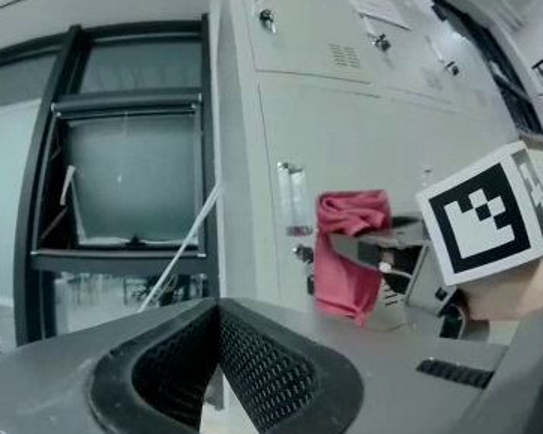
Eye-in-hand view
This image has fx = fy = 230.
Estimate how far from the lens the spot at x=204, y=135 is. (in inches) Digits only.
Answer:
39.5
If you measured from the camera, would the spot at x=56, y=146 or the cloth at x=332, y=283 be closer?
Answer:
cloth at x=332, y=283
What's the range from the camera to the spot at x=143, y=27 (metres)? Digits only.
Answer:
1.035
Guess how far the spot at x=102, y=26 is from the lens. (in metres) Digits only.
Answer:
0.913
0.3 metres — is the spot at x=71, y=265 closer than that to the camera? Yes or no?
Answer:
No.
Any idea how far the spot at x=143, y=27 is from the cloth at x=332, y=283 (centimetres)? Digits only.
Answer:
178.1
